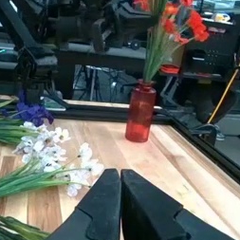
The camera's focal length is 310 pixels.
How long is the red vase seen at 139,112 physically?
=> 12.8 centimeters
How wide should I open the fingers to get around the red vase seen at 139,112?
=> 5.0 centimeters
